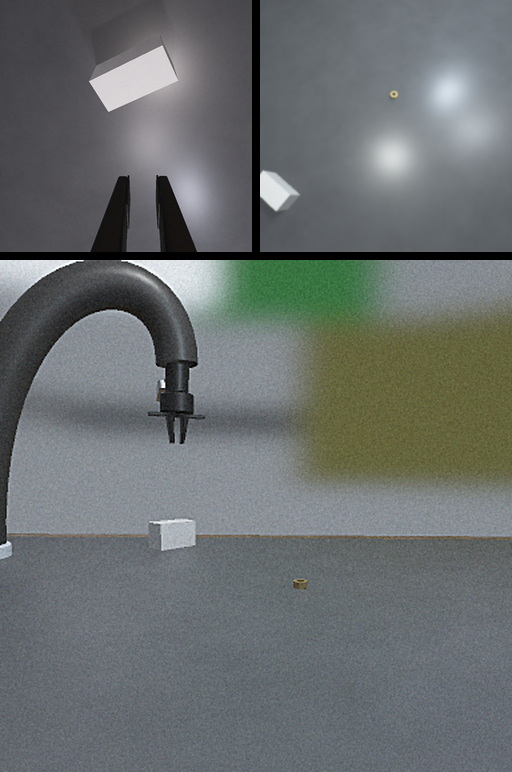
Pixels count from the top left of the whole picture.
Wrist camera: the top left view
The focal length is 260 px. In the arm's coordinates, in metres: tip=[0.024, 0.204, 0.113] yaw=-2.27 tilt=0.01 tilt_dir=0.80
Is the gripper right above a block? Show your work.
Block: at (133, 73)
Going straight down, the gripper lands at: (143, 81)
Gap right in the image ≈ -0.009 m
Gap up in the image ≈ 0.008 m
Image right, in the arm's axes = (cos(yaw), sin(yaw)) = (cos(-2.27), sin(-2.27)) = (-0.644, -0.765)
Image up, in the arm's axes = (-sin(yaw), cos(yaw)) = (0.765, -0.644)
Move = gap right × image right + gap up × image up = -0.009 × (-0.644, -0.765) + 0.008 × (0.765, -0.644) = (0.012, 0.002) m
Target = tip + move = (0.024, 0.204) + (0.012, 0.002) = (0.036, 0.206) m
Distance to move = √(0.012² + 0.002²) = 0.012 m
Lined up (within 0.02 m)? 0.012 < 0.02, so yes
